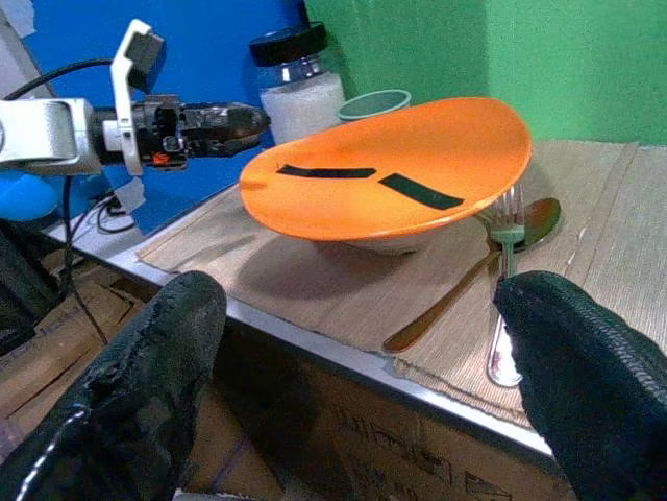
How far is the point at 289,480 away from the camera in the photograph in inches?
34.99

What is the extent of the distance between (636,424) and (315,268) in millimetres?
315

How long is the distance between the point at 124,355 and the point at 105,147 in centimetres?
32.8

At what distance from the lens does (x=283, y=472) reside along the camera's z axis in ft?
2.969

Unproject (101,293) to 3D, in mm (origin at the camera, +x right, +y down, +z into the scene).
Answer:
(-471, 99, 857)

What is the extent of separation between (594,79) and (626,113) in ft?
0.146

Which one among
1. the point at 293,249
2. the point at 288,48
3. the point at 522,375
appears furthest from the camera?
the point at 288,48

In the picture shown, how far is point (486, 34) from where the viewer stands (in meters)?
0.444

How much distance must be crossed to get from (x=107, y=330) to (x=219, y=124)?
0.588 m

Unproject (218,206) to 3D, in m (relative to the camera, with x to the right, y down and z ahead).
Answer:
(-0.144, -0.048, 0.527)

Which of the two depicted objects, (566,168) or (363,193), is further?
(566,168)

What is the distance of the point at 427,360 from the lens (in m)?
0.260

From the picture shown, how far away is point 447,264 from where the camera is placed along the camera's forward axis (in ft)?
1.078

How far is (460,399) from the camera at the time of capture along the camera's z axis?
23.8 centimetres

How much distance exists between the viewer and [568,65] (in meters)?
0.414

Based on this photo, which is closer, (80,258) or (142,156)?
(142,156)

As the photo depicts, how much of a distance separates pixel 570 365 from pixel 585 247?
0.280 metres

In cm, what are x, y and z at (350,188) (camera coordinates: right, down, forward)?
(1.3, -4.4, 32.9)

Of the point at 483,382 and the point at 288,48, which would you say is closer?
the point at 483,382

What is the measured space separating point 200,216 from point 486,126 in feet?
1.117

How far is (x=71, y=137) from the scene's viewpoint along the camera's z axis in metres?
0.323

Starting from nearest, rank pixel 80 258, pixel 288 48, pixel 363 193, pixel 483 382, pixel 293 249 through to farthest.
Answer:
1. pixel 483 382
2. pixel 363 193
3. pixel 293 249
4. pixel 288 48
5. pixel 80 258

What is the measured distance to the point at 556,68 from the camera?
0.422 metres
